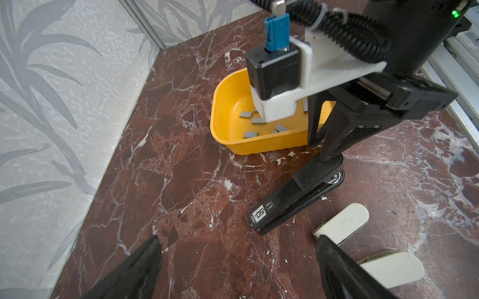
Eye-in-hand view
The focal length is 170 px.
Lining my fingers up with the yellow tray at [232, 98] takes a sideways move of 0.4 in left.
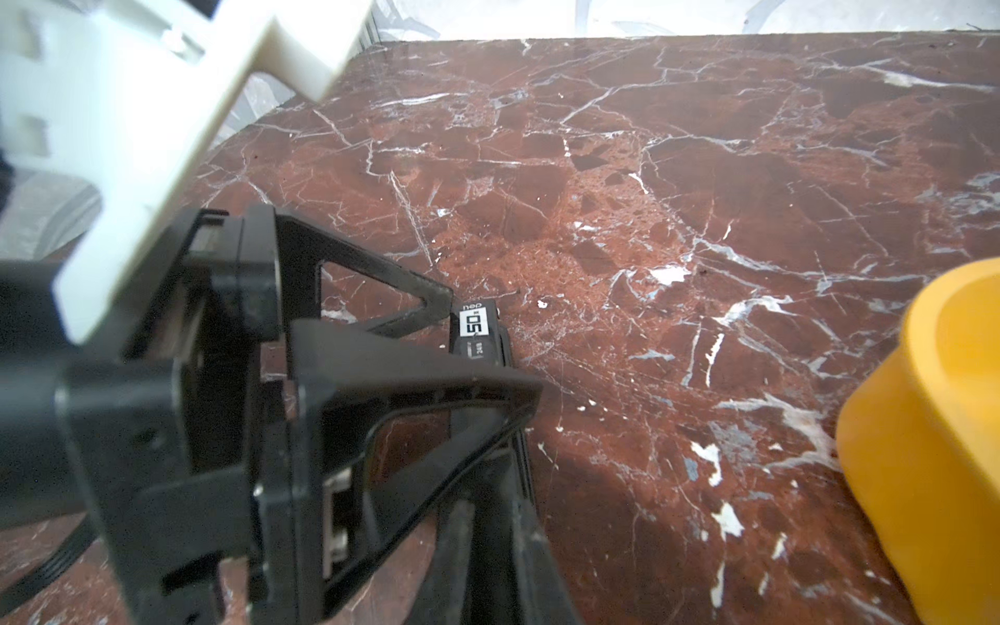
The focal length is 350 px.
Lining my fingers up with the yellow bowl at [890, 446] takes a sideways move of 4.9 in right.
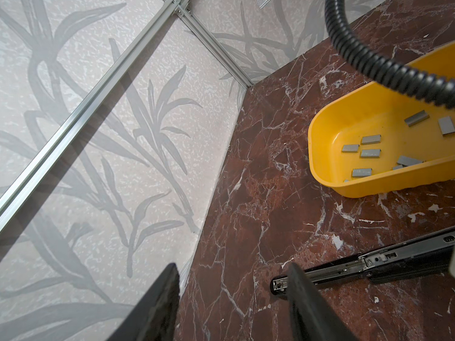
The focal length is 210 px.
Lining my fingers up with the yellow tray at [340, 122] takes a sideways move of 8.3 in right.
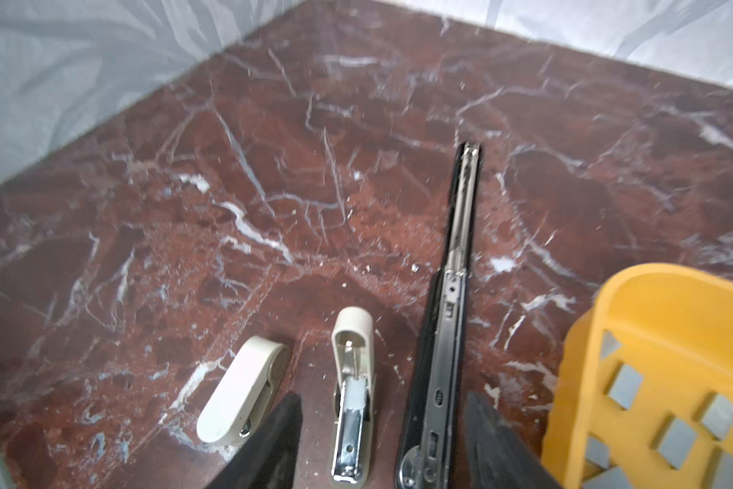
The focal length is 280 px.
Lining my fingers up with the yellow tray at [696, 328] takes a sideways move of 8.4 in right.
